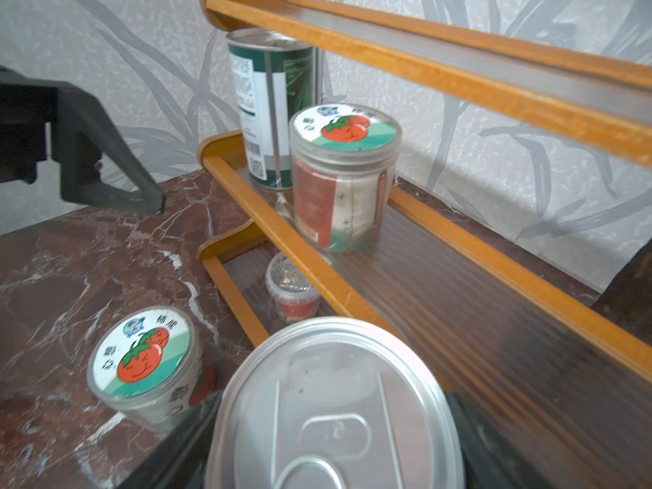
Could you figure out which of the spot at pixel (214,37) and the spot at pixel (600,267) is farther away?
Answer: Measured from the camera, the farther of the spot at pixel (214,37) and the spot at pixel (600,267) is the spot at pixel (214,37).
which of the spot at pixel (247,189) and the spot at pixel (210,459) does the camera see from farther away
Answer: Comparing the spot at pixel (247,189) with the spot at pixel (210,459), the object at greater depth is the spot at pixel (247,189).
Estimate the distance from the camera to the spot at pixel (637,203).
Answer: From the viewpoint of this photo, the spot at pixel (637,203) is 37.0 centimetres away.
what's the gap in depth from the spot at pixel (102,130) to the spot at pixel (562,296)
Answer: The range offset of the spot at pixel (562,296) beyond the spot at pixel (102,130) is 3.5 centimetres.
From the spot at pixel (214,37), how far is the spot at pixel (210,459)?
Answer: The direct distance between the spot at pixel (214,37) and the spot at pixel (210,459) works out to 68.4 centimetres.
